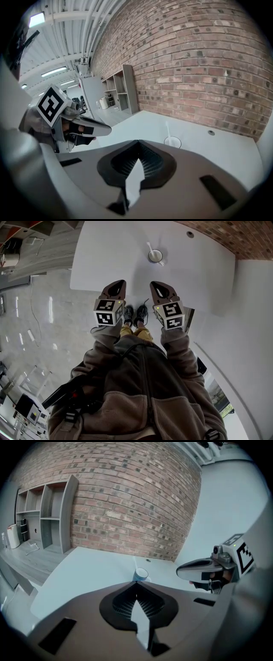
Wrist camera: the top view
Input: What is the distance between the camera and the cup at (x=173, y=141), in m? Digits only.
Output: 0.247
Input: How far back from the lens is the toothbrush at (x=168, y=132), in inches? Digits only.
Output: 16.6
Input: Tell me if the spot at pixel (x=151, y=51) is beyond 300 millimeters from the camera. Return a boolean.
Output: true
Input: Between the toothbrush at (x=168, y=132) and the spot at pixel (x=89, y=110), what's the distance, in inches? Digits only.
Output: 71.4
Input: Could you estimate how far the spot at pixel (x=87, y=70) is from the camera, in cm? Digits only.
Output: 278.4
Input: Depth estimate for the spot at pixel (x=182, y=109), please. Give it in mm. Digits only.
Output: 471
